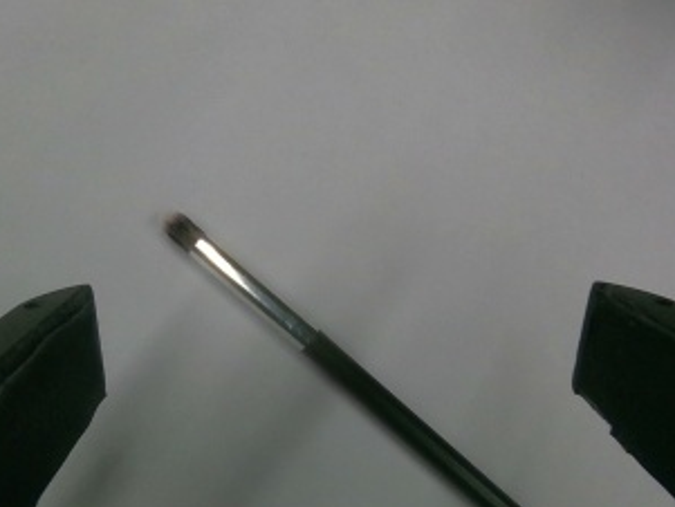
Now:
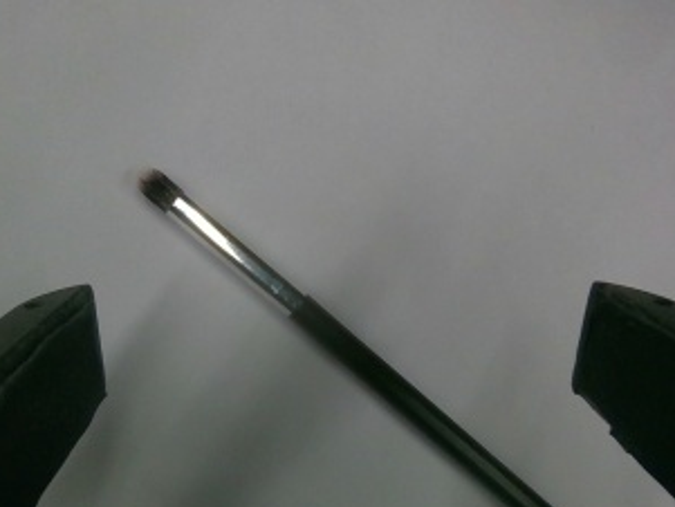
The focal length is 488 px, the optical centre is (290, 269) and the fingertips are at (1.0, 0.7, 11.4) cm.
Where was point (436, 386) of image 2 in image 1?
[435, 408]
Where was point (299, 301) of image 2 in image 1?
[312, 336]
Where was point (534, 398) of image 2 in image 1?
[530, 408]
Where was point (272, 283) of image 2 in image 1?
[287, 319]
